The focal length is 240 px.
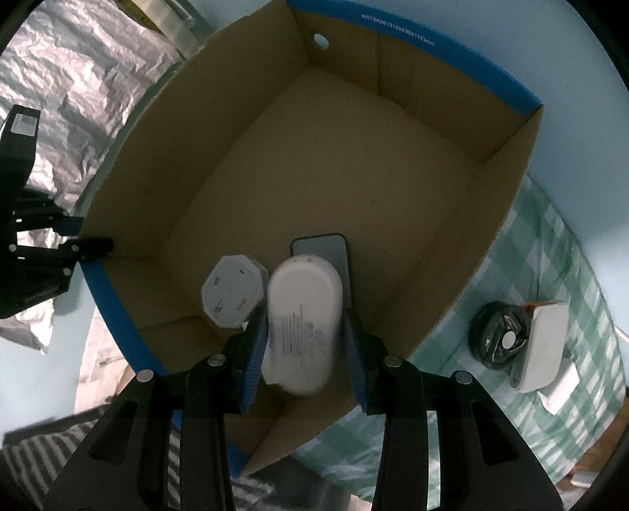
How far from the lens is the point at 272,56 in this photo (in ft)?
0.617

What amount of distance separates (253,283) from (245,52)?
219 mm

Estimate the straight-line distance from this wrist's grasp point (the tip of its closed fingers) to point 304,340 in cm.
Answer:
1.9

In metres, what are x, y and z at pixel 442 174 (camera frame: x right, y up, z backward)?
(0.127, 0.076, -0.195)

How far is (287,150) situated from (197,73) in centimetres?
12.0

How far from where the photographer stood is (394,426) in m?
0.048

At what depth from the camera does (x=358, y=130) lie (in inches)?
8.50

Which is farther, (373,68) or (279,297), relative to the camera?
(373,68)

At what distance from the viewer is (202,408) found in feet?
0.175

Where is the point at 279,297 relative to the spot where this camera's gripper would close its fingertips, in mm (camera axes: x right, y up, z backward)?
(-14, 17, 17)

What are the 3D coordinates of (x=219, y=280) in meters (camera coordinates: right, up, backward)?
(-0.081, -0.023, -0.216)

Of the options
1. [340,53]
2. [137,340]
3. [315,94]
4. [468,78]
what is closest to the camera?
[468,78]

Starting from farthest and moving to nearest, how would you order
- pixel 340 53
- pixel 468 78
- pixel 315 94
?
pixel 315 94 > pixel 340 53 > pixel 468 78

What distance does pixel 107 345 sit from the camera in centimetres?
87.3

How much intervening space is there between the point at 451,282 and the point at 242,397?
0.099 metres

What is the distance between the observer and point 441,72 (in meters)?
0.125

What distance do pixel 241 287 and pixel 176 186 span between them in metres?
0.127

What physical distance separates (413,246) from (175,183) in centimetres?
23.8

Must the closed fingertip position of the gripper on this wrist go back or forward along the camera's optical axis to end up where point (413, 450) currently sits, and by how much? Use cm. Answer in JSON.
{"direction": "back", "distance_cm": 9.0}

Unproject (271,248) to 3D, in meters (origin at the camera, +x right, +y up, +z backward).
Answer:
(-0.033, 0.007, -0.227)

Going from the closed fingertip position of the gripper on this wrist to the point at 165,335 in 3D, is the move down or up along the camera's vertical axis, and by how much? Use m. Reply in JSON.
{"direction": "down", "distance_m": 0.032}

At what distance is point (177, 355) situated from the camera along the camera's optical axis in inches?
6.66

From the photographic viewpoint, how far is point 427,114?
0.185m

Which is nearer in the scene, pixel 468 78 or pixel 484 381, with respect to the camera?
pixel 468 78

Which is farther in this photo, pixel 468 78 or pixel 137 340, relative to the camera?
pixel 137 340

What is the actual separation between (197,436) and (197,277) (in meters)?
0.221

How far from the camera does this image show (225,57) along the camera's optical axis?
6.09 inches
